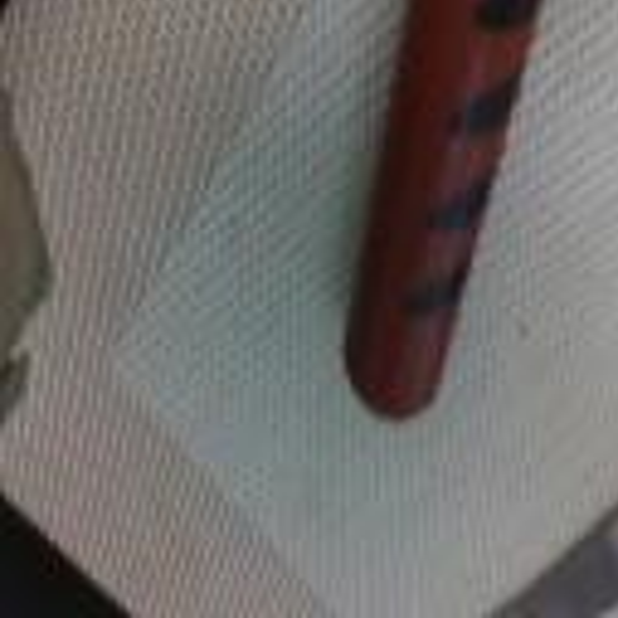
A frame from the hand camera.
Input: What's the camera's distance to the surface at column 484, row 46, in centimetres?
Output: That's 10.2 cm.
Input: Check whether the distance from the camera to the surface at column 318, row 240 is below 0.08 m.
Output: No.
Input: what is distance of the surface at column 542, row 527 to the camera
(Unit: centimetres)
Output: Maybe 16.9 cm.
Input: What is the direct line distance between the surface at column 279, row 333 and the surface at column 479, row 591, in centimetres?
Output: About 8.7 cm, straight-line.
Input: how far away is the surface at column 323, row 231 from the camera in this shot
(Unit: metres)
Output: 0.139 m or so.
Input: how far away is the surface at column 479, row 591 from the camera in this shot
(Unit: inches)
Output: That's 7.0 in.
